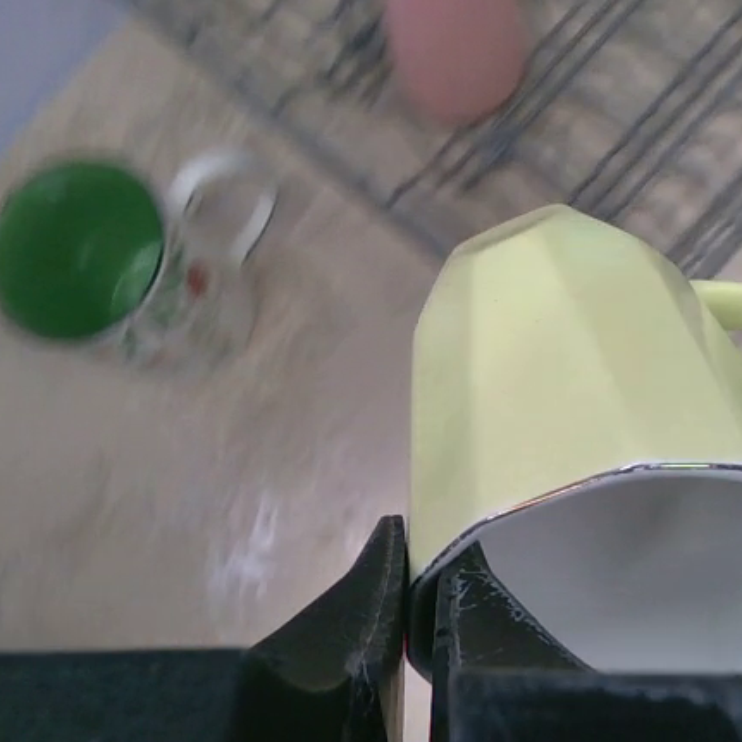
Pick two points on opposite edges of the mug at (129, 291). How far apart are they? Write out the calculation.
Real span ≈ 10.0 cm
Edges: (129, 169), (129, 362)
Apparent span = 362 - 169 = 193 px
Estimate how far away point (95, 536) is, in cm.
43.1
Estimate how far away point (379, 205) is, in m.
0.443
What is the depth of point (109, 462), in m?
0.437
